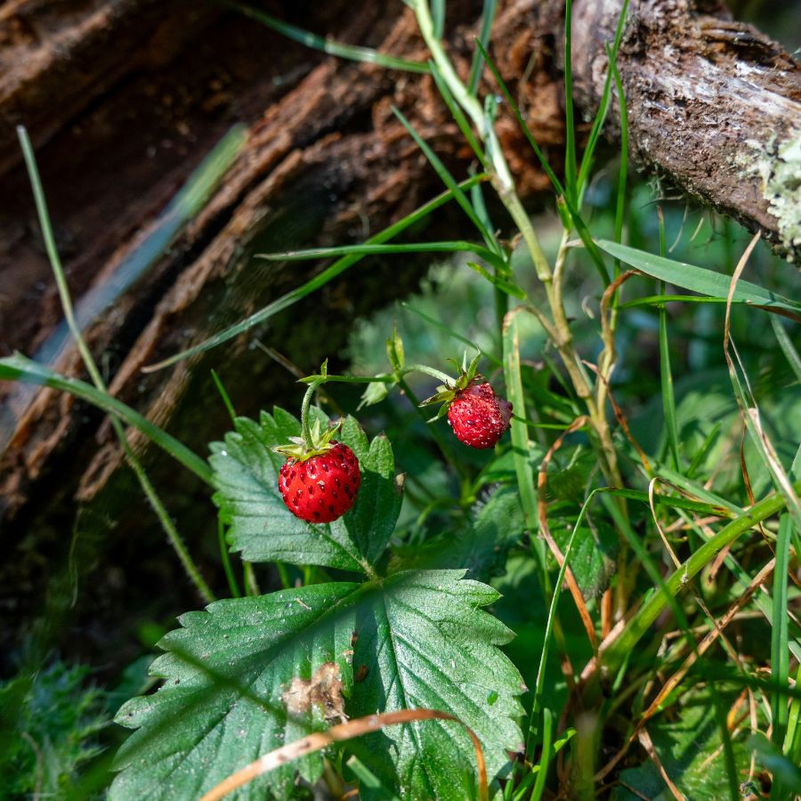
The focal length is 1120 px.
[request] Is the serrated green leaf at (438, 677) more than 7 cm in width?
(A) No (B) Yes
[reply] A
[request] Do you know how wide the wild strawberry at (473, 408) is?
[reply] 0.8 cm
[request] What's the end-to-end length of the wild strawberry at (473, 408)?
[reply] 1.1 cm
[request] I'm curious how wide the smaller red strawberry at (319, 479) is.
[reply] 1.2 cm
